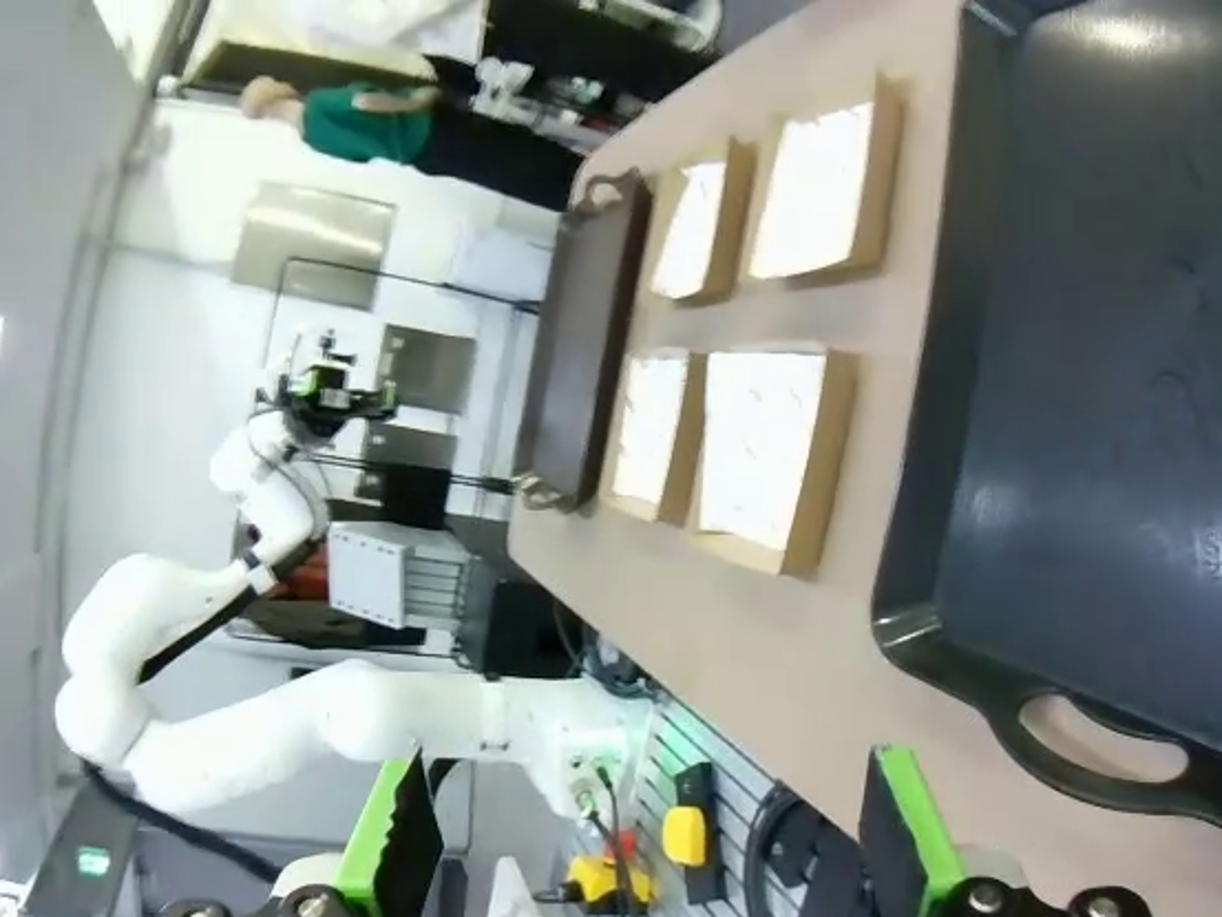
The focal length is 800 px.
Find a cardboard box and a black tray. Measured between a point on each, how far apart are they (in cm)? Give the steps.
Cardboard box: at (776, 396), depth ~ 52.0 cm
Black tray: at (1110, 535), depth ~ 29.3 cm
Offset across the image ~ 14.1 cm
Depth offset = 52.0 - 29.3 = 22.7 cm
Straight-line distance = sqrt(offset across the image**2 + depth offset**2) = sqrt(14.1**2 + 22.7**2) = 26.7 cm
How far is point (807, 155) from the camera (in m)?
0.522
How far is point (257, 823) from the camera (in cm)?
396.8
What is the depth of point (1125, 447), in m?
0.289
